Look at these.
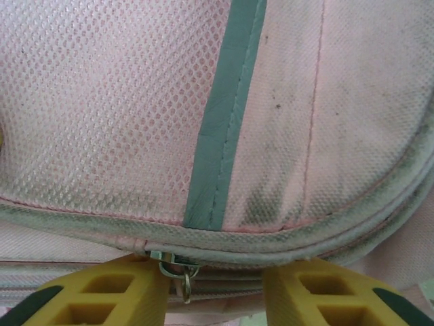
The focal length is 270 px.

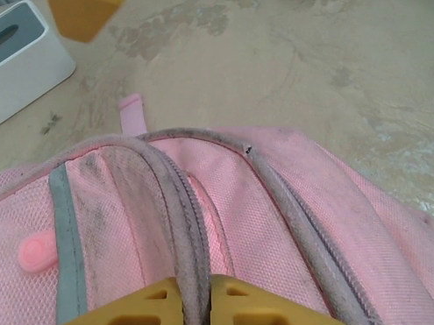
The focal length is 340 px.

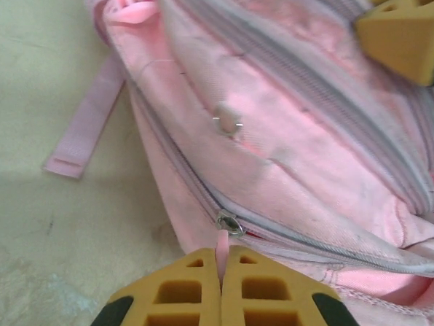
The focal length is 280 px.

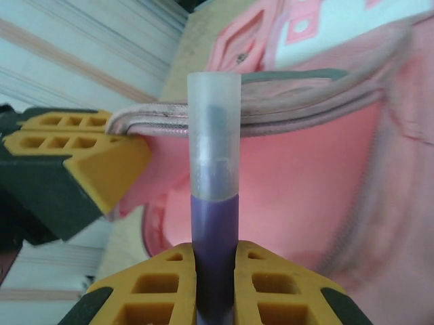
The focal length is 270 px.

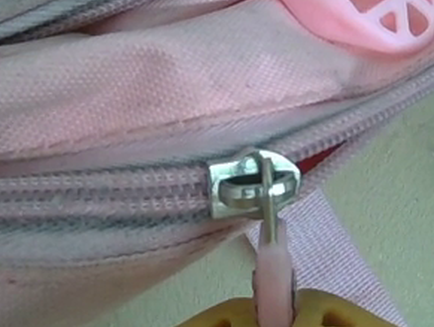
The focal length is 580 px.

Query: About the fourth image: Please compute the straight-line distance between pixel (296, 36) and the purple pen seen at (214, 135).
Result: Straight line: 17.9cm.
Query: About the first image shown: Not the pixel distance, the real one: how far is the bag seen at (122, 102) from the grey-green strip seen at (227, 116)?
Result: It comes to 2.9cm.
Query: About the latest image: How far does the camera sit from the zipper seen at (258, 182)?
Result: Approximately 9.6cm.
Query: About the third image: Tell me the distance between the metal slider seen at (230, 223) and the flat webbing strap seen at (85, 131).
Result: The distance is about 17.4cm.
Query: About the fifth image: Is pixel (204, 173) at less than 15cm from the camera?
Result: yes
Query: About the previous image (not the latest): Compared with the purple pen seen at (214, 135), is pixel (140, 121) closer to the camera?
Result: no
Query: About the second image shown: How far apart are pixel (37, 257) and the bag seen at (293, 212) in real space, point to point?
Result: Looks like 9.1cm.
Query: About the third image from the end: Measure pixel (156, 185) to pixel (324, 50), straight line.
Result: Somewhere around 16.6cm.
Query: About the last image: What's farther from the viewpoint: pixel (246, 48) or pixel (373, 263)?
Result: Looks like pixel (373, 263).
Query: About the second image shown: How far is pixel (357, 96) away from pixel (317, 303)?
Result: I get 24.4cm.
